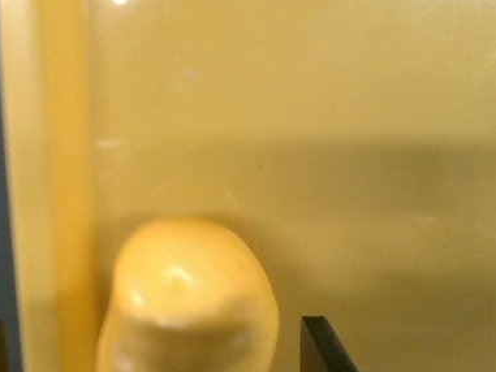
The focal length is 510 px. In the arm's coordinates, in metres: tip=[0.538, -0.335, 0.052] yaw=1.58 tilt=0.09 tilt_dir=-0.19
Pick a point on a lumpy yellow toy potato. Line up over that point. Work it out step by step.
Lumpy yellow toy potato: pixel (185, 334)
Where the gripper would land: (159, 320)
Gap right in the picture ≈ 0.010 m
Gap up in the picture ≈ -0.004 m
Picture right, in the arm's axes = (cos(yaw), sin(yaw)) = (cos(1.58), sin(1.58)) = (-0.009, 1.000)
Picture up, in the arm's axes = (-sin(yaw), cos(yaw)) = (-1.000, -0.009)
Move = gap right × picture right + gap up × picture up = 0.010 × (-0.009, 1.000) + (-0.004) × (-1.000, -0.009) = (0.004, 0.010) m
New position = tip + move = (0.538, -0.335) + (0.004, 0.010) = (0.542, -0.325) m
Distance to move = √(0.004² + 0.010²) = 0.011 m
Already lined up (within 0.02 m)? 0.011 < 0.02, so yes
